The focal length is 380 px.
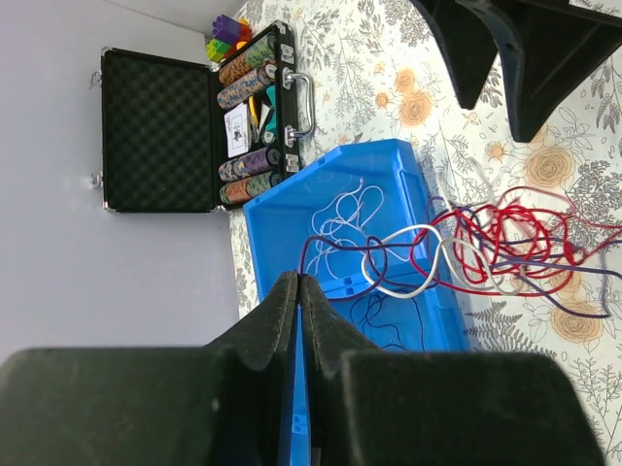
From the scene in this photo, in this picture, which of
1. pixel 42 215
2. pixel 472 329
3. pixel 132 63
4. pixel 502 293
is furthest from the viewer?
pixel 132 63

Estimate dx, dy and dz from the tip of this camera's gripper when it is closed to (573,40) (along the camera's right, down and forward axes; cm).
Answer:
(14.9, -12.5, 5.6)

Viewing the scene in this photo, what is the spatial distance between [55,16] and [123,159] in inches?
11.45

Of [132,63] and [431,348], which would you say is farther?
[132,63]

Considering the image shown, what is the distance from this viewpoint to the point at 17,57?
63.7 centimetres

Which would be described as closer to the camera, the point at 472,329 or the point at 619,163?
the point at 619,163

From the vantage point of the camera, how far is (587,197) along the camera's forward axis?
13.43 inches

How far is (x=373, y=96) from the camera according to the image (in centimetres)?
51.9

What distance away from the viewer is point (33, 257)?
1.960 ft

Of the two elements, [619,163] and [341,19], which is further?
[341,19]

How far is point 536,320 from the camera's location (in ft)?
1.223

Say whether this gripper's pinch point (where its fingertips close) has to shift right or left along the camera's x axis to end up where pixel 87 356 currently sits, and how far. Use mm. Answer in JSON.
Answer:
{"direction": "left", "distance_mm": 18}

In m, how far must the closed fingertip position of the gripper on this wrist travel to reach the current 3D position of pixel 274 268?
0.404

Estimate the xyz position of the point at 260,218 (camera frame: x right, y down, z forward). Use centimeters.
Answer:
(-6.2, -2.6, 55.7)

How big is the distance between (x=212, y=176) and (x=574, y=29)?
2.148ft

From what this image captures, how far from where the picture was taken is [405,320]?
48.3cm

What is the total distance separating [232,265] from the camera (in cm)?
81.2

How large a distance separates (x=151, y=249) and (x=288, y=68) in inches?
16.13

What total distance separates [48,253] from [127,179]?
0.592 ft

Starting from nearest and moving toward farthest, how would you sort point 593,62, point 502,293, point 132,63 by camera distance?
1. point 593,62
2. point 502,293
3. point 132,63

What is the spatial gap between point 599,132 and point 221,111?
2.052 ft

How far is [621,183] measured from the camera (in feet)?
1.060

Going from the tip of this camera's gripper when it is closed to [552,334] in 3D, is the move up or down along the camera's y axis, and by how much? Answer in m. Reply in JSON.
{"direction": "down", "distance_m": 0.077}

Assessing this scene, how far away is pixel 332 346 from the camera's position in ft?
0.257

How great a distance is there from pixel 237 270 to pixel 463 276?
0.478 m

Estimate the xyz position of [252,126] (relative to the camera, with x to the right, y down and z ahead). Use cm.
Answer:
(-9.4, -20.2, 69.8)

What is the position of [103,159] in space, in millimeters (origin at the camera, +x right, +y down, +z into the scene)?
(-353, -136, 668)
